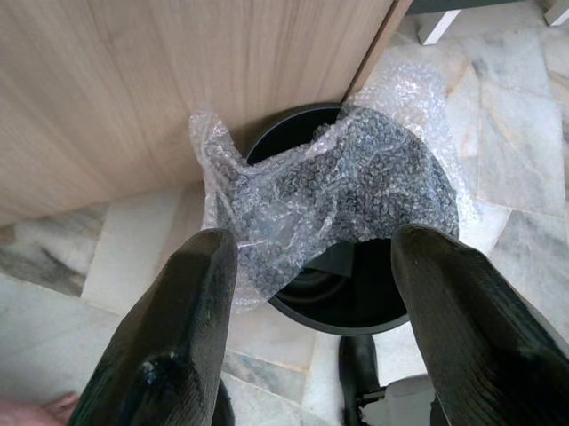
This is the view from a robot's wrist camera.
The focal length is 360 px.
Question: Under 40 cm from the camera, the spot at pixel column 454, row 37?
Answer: No

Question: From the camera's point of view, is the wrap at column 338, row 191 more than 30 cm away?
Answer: Yes

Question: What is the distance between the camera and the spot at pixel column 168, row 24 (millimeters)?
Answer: 275 mm

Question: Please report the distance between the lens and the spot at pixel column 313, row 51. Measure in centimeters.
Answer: 37.1 cm

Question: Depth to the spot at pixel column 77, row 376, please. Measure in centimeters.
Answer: 60.4 cm

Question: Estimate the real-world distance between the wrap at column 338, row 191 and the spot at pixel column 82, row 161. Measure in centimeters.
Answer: 31.6 cm

